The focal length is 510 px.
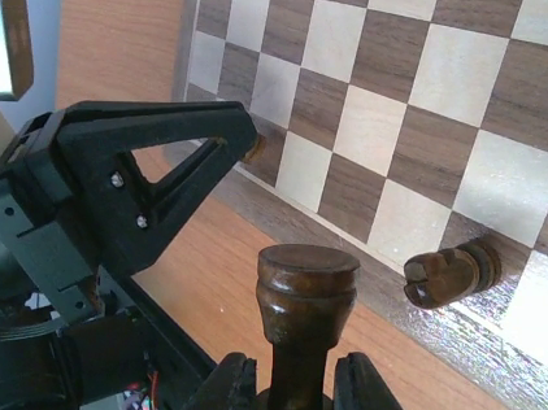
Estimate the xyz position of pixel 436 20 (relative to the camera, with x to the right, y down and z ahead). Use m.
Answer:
(0.057, -0.065, 0.175)

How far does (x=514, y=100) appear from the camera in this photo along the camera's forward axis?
0.515 feet

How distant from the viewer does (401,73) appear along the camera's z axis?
0.188 m

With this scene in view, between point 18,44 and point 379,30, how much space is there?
0.135 meters

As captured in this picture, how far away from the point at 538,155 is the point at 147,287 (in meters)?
0.338

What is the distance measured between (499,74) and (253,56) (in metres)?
0.129

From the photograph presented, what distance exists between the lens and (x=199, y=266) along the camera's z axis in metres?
0.360

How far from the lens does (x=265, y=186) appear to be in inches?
10.12

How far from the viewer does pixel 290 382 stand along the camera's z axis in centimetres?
8.4

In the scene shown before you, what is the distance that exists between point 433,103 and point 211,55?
0.476 ft

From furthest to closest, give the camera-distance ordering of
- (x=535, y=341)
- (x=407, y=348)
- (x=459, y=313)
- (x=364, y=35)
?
(x=407, y=348), (x=364, y=35), (x=459, y=313), (x=535, y=341)

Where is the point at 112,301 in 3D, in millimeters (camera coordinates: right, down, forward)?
(-146, 88, 466)

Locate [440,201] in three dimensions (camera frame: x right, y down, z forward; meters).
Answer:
(0.060, -0.001, 0.181)

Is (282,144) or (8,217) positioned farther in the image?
(282,144)

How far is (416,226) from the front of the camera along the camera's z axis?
19.0cm

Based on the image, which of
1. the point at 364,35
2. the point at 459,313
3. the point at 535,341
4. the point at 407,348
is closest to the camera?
the point at 535,341

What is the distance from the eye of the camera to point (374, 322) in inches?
9.50

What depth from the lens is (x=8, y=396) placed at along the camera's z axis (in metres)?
0.324

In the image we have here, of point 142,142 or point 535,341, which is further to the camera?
point 142,142

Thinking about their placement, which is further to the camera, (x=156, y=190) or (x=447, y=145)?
(x=156, y=190)

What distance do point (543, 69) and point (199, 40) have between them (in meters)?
0.194

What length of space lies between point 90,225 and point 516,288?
160 millimetres

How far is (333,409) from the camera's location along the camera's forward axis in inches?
3.54
